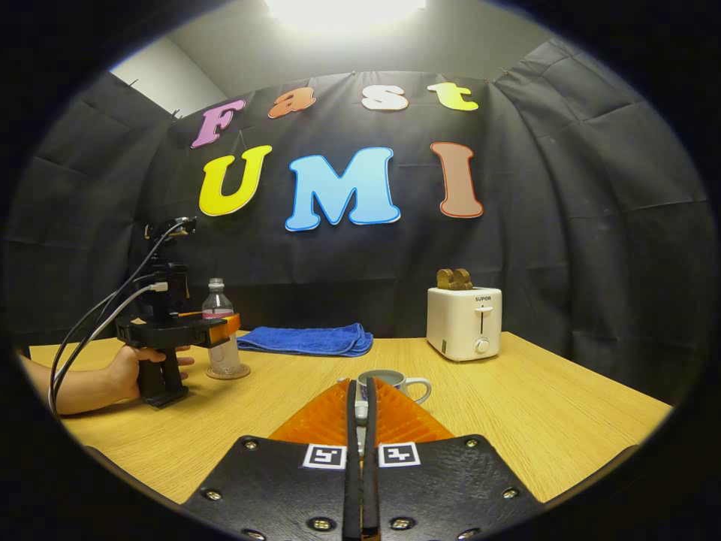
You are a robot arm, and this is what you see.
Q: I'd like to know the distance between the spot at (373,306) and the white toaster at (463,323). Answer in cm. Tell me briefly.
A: About 30.1 centimetres apart.
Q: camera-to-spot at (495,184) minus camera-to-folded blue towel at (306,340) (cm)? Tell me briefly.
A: The spot at (495,184) is 9.9 centimetres farther back.
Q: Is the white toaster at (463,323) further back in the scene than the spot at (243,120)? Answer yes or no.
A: No
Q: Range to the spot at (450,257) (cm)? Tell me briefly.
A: 67.2 centimetres.
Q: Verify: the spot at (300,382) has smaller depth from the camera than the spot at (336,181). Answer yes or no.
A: Yes
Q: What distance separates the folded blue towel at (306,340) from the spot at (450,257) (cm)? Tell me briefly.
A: Somewhere around 48.0 centimetres.
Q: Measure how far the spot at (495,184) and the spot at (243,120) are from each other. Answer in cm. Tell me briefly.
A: Estimated: 106.8 centimetres.
